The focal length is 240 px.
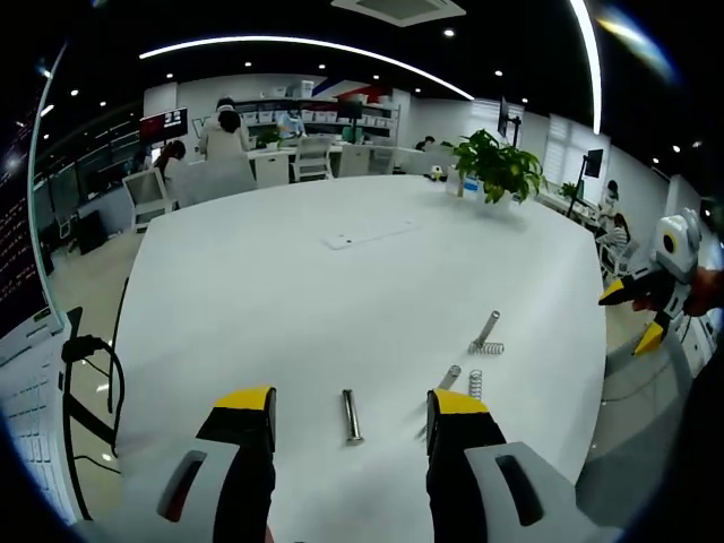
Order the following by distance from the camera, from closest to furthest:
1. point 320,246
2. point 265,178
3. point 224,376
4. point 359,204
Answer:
point 224,376 < point 320,246 < point 359,204 < point 265,178

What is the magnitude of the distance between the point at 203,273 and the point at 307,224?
0.29 metres

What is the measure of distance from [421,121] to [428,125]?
283mm

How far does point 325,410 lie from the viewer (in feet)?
0.71

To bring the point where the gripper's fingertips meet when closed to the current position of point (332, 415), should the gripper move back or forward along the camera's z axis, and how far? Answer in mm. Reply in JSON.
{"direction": "forward", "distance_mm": 95}

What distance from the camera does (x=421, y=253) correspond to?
496 millimetres

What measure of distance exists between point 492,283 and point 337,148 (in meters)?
3.01

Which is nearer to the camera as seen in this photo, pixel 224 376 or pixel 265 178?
pixel 224 376

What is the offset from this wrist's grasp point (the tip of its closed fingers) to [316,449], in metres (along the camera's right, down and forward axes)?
(-0.041, 0.095, 0.064)

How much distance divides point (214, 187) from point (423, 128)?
6.99m

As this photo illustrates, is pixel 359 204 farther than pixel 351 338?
Yes

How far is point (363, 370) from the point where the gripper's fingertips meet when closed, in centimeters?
15.0

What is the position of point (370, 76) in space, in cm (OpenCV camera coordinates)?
(36.4, -549.3, 461.7)

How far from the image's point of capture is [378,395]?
0.766 ft

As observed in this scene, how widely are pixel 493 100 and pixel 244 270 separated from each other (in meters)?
6.95

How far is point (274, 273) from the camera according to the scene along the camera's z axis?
40.3 cm

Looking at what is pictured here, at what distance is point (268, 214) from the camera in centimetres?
64.4

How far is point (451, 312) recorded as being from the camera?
1.143 feet

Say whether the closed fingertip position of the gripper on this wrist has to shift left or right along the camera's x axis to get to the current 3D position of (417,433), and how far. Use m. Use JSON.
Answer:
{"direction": "right", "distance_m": 0.057}

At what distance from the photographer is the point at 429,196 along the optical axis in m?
0.94

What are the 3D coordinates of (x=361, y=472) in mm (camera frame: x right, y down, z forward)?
(4, 169, 164)

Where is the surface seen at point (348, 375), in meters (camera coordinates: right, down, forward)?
(-0.009, 0.103, 0.253)

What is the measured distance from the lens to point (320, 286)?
38.0 centimetres

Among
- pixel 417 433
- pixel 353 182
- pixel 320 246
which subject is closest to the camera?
pixel 417 433

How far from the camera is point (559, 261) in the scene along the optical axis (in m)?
0.56

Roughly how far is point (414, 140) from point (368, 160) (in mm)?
4549

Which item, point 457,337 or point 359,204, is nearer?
point 457,337
